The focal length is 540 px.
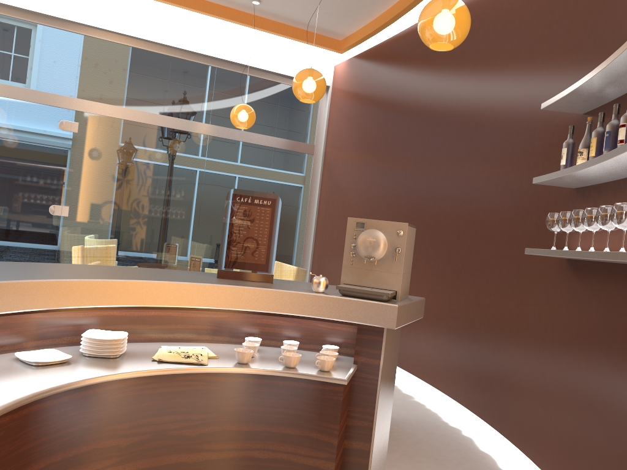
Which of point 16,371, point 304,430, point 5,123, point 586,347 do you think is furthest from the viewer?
point 5,123

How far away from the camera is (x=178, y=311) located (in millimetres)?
2319

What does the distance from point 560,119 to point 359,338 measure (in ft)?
7.21

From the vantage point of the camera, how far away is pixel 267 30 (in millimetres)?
6874

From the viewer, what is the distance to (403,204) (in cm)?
583

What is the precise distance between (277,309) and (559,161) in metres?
2.23

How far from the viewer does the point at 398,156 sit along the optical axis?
602 centimetres

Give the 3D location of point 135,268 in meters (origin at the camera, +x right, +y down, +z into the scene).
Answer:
(-0.81, 0.15, 2.46)

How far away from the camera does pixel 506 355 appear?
3874 mm

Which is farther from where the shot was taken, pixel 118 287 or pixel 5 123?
pixel 5 123

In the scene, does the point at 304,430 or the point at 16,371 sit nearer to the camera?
the point at 16,371

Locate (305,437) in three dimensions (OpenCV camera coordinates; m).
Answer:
(-0.03, 0.77, 2.06)

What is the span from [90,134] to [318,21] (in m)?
3.10

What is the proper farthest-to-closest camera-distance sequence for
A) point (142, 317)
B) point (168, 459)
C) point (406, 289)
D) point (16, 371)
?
point (406, 289) → point (142, 317) → point (168, 459) → point (16, 371)

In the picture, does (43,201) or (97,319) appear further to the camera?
(43,201)

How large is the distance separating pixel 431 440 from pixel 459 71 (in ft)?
10.8

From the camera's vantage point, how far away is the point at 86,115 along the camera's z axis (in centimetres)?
648

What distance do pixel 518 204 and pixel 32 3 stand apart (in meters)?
5.65

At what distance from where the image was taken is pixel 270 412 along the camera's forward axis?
2060mm

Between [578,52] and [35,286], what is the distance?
3.28 meters

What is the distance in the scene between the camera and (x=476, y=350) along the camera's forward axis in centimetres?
432

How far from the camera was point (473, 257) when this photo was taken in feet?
14.8

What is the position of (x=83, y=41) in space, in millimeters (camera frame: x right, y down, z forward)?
(-2720, -2293, 6425)
